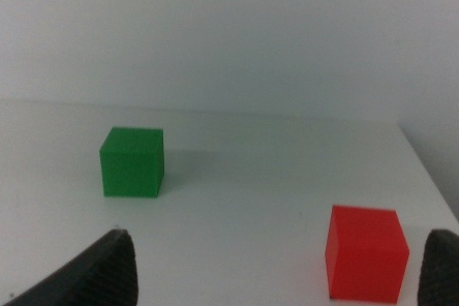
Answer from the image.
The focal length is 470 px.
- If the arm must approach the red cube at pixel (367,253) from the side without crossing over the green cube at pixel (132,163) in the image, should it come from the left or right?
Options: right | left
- right
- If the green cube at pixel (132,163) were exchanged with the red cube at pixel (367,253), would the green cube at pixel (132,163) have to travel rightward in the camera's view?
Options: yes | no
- yes
